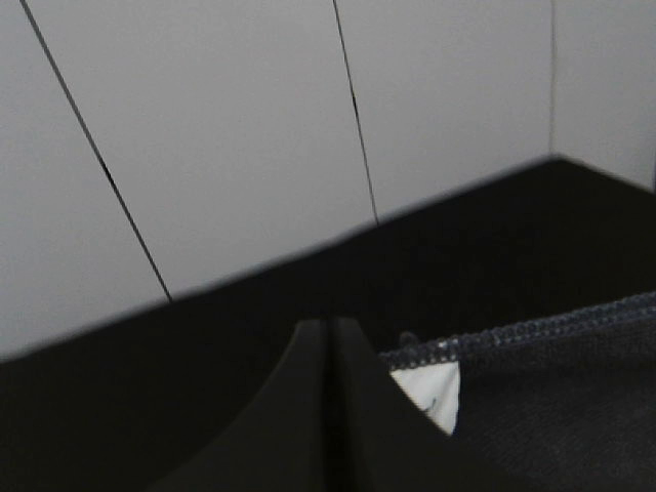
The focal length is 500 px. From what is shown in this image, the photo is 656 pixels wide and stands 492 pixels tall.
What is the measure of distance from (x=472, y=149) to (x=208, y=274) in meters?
0.416

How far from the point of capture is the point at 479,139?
73.7 centimetres

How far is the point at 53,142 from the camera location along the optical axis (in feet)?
1.817

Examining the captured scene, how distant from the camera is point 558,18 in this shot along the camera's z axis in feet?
2.261

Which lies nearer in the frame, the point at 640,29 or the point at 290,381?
the point at 290,381

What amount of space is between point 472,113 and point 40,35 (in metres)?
0.531

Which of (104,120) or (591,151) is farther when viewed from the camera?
(591,151)

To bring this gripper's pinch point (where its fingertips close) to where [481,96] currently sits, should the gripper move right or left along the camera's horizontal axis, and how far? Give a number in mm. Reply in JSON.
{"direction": "right", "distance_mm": 215}

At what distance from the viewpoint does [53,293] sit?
0.632 m

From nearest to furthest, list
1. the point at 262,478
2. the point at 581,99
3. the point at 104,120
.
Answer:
the point at 262,478 → the point at 104,120 → the point at 581,99

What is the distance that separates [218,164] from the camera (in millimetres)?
624

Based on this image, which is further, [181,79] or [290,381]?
[181,79]

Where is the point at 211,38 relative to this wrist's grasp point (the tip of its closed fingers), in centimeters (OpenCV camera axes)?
(-12.6, -23.6, 44.0)

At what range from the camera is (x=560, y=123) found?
2.528 feet

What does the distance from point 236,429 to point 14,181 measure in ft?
1.936

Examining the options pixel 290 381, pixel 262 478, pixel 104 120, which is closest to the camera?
pixel 262 478

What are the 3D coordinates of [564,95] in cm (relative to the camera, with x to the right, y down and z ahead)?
(35.0, -18.8, 75.0)

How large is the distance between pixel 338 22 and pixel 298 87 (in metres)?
0.088

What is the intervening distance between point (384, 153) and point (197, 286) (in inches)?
12.41

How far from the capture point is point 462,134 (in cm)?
72.4

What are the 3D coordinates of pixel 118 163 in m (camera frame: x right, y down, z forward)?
(-0.239, -0.069, 0.586)

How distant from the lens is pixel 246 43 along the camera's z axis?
574 millimetres

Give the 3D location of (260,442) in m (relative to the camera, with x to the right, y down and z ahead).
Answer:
(-0.009, 0.030, 0.070)

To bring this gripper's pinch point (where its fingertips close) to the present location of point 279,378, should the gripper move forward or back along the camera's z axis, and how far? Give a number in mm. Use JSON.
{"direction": "back", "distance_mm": 32}

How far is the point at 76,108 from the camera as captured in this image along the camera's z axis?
54.7 cm

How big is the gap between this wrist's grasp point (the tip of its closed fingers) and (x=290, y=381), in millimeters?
34

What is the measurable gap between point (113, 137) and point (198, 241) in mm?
166
